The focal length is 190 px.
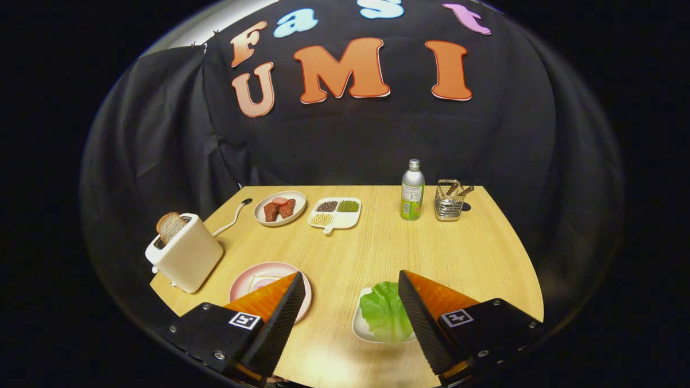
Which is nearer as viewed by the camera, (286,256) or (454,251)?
(454,251)

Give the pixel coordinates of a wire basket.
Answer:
(450, 202)

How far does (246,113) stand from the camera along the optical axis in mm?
846

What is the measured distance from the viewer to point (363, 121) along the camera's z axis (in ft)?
2.332

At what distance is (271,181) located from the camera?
3.610ft

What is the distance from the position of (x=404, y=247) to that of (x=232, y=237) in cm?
56.8

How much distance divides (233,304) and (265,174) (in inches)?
43.92

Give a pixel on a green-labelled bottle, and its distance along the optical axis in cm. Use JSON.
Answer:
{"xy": [412, 198], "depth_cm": 49.0}

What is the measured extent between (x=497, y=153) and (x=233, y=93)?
1386mm

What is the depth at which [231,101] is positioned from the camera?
82.2 cm

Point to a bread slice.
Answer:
[170,225]

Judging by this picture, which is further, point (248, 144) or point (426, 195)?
point (248, 144)

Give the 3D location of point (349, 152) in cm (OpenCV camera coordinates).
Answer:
(1.8, -21.1, 81.2)

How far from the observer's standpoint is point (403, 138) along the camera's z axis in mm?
702

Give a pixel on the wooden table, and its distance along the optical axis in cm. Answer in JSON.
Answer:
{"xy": [381, 248], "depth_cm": 46.5}

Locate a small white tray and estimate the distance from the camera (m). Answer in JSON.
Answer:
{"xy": [359, 326], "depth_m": 0.266}

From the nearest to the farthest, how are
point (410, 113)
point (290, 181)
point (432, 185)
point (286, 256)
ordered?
point (286, 256) < point (410, 113) < point (432, 185) < point (290, 181)

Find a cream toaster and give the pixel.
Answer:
(185, 253)

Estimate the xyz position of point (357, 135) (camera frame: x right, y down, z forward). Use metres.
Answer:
(0.050, -0.283, 0.755)

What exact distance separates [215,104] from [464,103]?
4.444 ft

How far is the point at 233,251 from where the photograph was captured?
50.7 cm

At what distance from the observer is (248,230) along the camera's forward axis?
60.4 cm

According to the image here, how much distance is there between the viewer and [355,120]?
0.718m
